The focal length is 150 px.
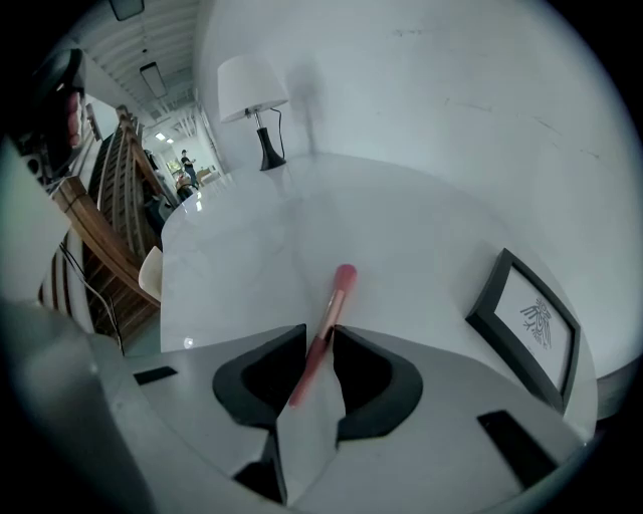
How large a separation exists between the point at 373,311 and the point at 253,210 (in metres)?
0.26

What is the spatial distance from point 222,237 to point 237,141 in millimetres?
1513

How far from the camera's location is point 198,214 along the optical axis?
32.2cm

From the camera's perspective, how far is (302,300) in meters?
0.13

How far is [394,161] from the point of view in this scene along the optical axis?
0.33 metres

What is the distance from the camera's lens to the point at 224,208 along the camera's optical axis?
11.98 inches

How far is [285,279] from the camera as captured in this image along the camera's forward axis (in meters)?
0.15

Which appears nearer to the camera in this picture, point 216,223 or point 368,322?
point 368,322

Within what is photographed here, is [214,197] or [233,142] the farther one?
[233,142]

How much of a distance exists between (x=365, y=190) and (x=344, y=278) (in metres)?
0.19

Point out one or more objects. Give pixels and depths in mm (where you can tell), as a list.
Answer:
- pink makeup brush (337, 292): 125 mm
- wooden chair (94, 232)

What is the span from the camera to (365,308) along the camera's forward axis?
11.6 centimetres

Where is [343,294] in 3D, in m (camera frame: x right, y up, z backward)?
(0.018, -0.035, -0.123)

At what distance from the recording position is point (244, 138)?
973 mm

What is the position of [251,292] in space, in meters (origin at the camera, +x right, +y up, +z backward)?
(-0.070, -0.040, -0.143)

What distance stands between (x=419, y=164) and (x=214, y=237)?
45.4 centimetres

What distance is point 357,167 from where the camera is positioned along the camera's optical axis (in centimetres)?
34.3

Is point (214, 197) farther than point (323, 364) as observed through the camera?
Yes
